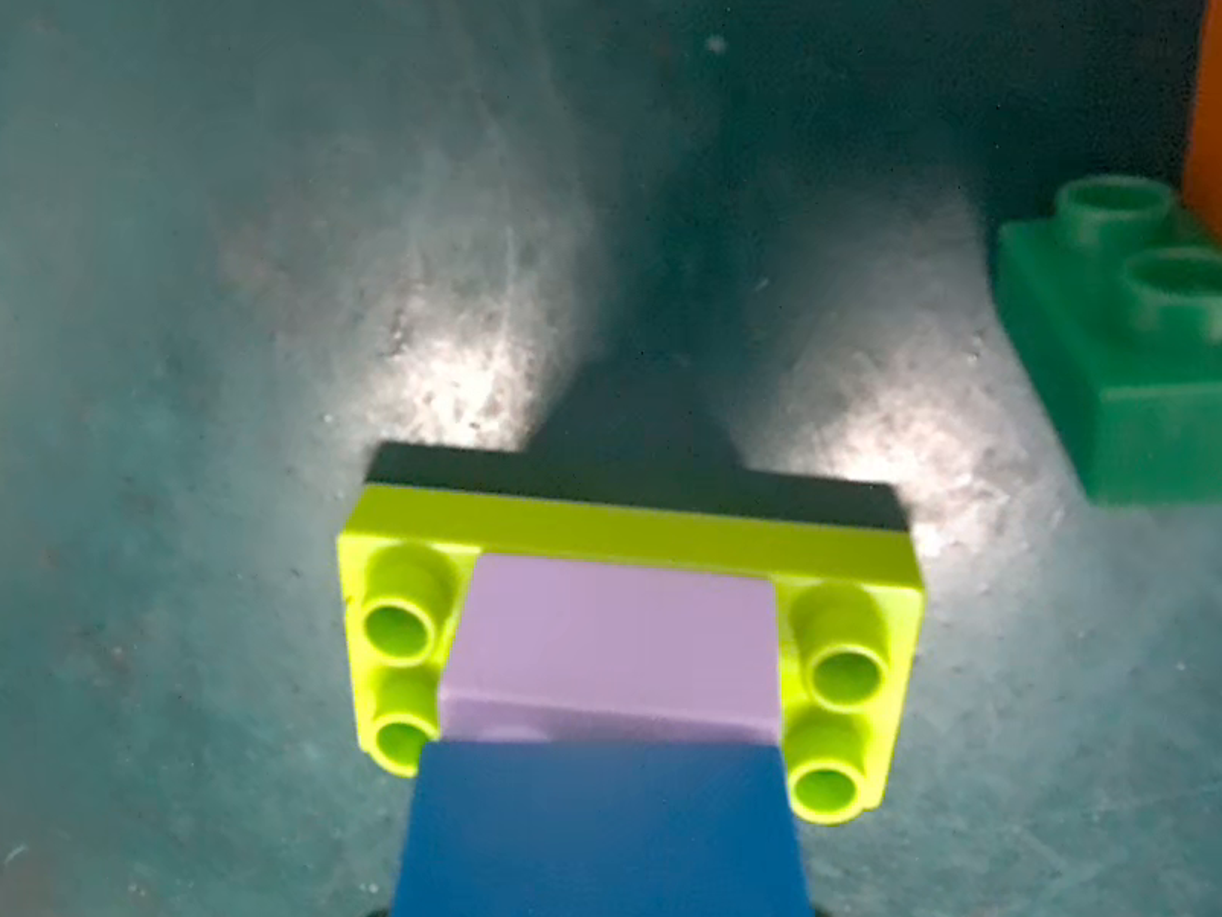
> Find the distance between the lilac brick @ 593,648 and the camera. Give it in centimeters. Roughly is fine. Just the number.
9
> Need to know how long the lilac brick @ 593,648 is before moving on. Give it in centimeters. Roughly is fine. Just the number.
3
